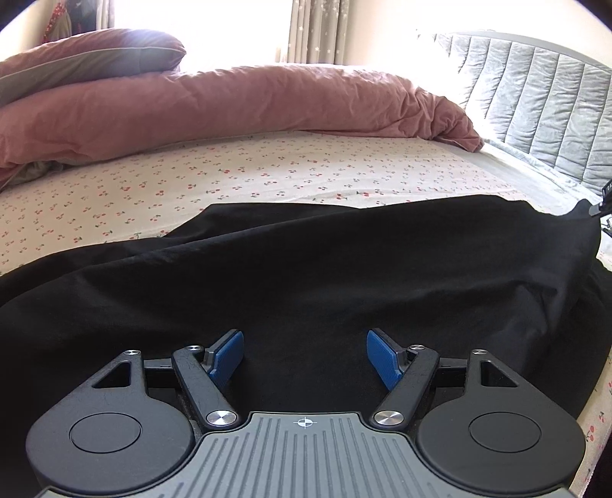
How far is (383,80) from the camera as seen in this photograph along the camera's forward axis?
2.463 ft

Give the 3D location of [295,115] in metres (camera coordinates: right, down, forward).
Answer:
(-0.027, -0.348, 0.607)

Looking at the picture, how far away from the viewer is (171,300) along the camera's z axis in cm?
16.4

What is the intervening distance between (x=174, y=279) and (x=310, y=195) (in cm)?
22.5

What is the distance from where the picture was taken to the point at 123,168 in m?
0.412

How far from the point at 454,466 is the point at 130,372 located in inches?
3.79

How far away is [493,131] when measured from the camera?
101.9 cm

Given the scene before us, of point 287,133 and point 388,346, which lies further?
point 287,133

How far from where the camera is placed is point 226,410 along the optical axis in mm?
63

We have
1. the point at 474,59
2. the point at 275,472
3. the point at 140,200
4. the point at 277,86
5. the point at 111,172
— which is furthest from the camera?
the point at 474,59

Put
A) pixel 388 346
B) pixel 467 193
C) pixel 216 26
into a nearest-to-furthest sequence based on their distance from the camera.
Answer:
pixel 388 346 → pixel 467 193 → pixel 216 26

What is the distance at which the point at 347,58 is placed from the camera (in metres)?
2.162

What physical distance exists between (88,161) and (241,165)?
34.3 centimetres

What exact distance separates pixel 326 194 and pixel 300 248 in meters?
0.162

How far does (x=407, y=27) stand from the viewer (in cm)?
139.5

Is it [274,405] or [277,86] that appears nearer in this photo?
[274,405]

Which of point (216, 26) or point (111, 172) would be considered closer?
point (111, 172)

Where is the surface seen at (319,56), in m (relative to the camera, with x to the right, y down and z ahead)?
(0.113, -1.841, 2.047)

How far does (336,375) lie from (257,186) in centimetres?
28.6

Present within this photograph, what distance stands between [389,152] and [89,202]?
62.0cm

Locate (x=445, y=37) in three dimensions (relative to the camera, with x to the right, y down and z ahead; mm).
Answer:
(818, -1342, 1142)

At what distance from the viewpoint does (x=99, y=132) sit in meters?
0.402

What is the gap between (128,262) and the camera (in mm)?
162
